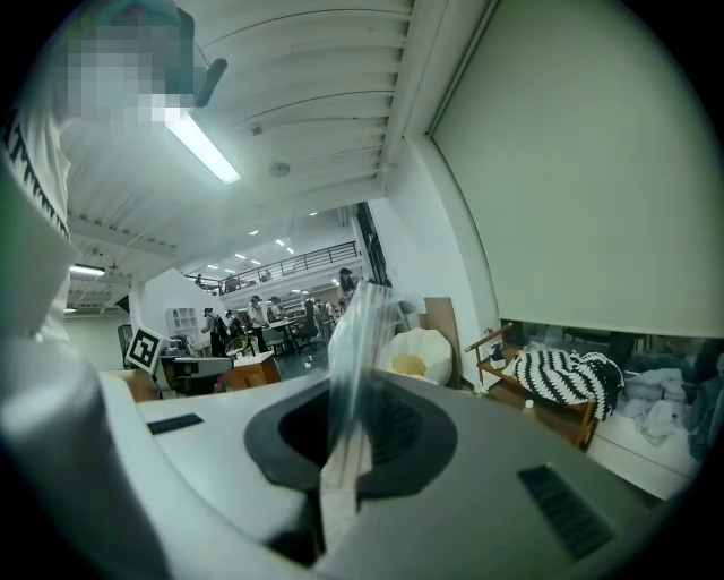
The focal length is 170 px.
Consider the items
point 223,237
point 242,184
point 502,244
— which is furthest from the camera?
point 223,237

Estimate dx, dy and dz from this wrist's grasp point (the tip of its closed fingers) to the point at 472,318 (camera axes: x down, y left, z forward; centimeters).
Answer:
(21.3, -95.2, 120.9)

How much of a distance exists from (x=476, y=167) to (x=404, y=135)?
2.936 feet

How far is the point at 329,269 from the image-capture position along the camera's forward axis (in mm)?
4354

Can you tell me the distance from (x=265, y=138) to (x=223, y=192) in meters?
0.983

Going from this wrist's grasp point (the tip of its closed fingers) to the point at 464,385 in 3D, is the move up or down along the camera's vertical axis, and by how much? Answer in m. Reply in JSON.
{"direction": "down", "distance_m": 1.023}

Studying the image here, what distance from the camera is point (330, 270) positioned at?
4.353 meters

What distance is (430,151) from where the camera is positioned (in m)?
1.320

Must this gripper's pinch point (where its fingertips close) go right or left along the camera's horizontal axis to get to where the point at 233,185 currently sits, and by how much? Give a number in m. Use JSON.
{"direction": "left", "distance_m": 1.584}

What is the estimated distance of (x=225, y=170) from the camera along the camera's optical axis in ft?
3.522

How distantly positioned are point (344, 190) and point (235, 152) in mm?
1546

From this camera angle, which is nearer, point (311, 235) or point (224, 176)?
point (224, 176)

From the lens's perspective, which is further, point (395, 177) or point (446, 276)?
point (395, 177)

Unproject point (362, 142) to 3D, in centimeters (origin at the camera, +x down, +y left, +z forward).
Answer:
(-168.7, -0.9, 164.7)

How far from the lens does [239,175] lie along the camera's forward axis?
120.1 cm

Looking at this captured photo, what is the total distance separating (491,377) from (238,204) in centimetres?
356.7

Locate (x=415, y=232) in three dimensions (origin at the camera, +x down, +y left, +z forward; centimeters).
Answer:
(-66.5, -65.1, 197.7)

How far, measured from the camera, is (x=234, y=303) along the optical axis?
12.850 feet

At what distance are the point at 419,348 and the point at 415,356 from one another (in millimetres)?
105

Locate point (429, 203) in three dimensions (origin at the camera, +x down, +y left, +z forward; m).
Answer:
(-0.810, -0.647, 1.493)

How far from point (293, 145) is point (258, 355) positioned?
2.691 m

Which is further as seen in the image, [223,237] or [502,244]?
[223,237]

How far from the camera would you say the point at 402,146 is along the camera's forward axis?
5.114 feet

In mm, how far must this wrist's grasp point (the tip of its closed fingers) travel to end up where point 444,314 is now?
1925

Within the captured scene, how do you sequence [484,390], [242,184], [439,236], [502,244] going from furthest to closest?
[242,184] → [439,236] → [502,244] → [484,390]

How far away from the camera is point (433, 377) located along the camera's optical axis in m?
1.499

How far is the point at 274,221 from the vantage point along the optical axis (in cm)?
236.1
